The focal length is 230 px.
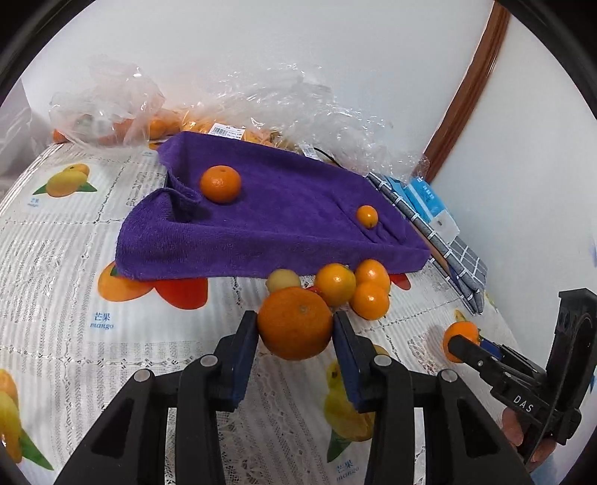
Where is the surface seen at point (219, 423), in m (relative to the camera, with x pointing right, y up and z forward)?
(-0.039, -0.086, 0.092)

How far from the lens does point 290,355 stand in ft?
0.351

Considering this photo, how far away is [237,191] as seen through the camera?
0.714ft

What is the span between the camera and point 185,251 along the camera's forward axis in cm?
13.7

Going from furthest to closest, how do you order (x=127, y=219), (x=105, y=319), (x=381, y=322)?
(x=381, y=322) > (x=127, y=219) > (x=105, y=319)

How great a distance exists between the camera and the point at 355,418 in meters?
0.118

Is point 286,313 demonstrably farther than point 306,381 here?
No

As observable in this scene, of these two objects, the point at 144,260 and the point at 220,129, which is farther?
the point at 220,129

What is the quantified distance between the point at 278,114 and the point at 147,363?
448 mm

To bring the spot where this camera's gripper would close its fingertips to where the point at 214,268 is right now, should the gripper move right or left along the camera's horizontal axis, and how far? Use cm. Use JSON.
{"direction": "left", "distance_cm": 5.6}

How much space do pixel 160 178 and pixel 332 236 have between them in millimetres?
211

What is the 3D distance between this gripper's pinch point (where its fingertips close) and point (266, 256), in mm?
55

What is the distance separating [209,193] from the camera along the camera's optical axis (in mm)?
203

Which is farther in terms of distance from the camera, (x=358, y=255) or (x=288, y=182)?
(x=288, y=182)

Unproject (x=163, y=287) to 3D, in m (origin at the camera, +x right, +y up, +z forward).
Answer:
(-0.088, -0.019, 0.135)

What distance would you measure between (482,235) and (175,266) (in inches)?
30.10

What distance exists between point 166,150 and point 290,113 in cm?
28.4

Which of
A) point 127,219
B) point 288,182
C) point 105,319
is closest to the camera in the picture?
point 105,319

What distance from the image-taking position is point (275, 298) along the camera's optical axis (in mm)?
115

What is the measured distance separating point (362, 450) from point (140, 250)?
190 mm

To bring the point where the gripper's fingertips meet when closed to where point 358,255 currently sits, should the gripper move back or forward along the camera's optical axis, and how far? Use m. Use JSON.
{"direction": "forward", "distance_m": 0.079}

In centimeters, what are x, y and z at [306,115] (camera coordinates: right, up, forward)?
(2.4, 29.7, 40.6)

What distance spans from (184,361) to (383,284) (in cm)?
17.2

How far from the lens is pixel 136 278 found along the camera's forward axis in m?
0.125

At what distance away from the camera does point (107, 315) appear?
10.2 cm

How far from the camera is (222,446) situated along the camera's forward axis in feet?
0.271

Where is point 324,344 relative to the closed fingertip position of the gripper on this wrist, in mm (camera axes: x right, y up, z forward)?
(15, -8, -20)
